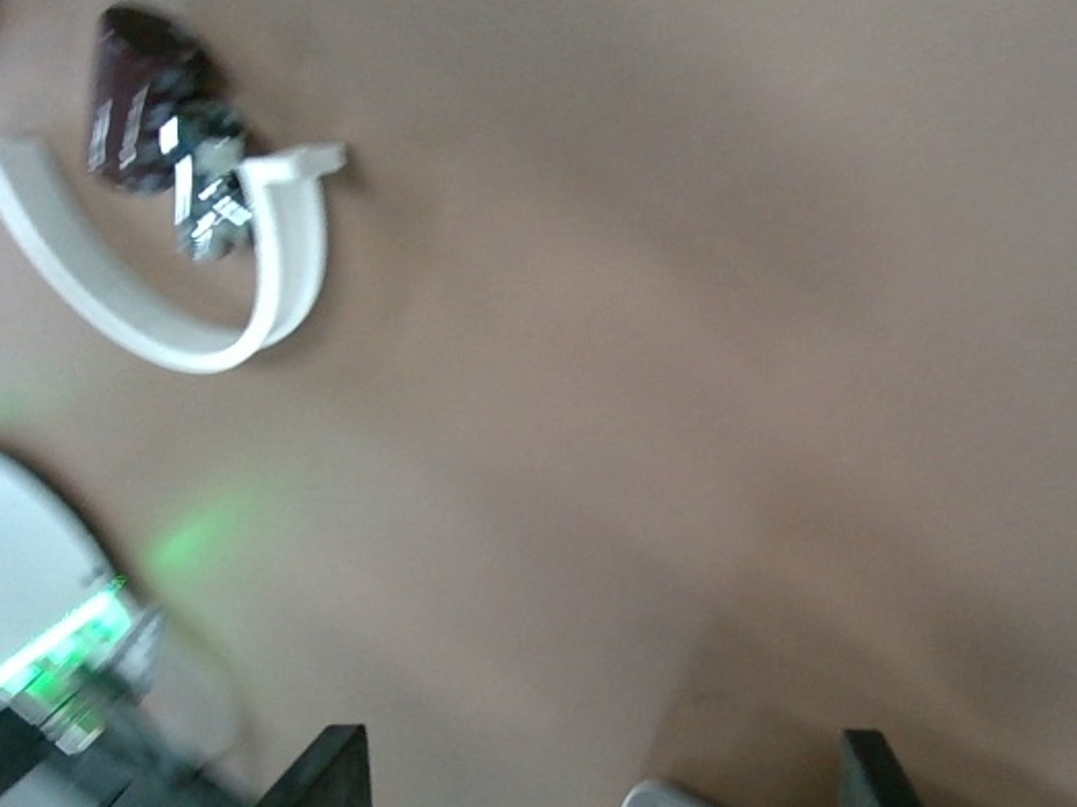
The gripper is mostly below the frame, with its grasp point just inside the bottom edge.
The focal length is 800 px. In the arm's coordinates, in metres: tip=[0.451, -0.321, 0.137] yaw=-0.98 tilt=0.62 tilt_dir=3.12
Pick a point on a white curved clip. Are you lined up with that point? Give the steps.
White curved clip: at (31, 192)
Spot straight below the gripper: (779, 435)
Gap right in the image ≈ -0.330 m
Gap up in the image ≈ 0.059 m
Image right, in the arm's axes = (cos(yaw), sin(yaw)) = (cos(-0.98), sin(-0.98)) = (0.557, -0.830)
Image up, in the arm's axes = (-sin(yaw), cos(yaw)) = (0.830, 0.557)
Move = gap right · image right + gap up · image up = -0.330 · (0.557, -0.830) + 0.059 · (0.830, 0.557) = (-0.135, 0.307) m
New position = tip + move = (0.451, -0.321) + (-0.135, 0.307) = (0.316, -0.014) m
Distance to move = √((-0.135)² + 0.307²) = 0.335 m
Lined up (within 0.02 m)? 0.335 ≥ 0.02, so no
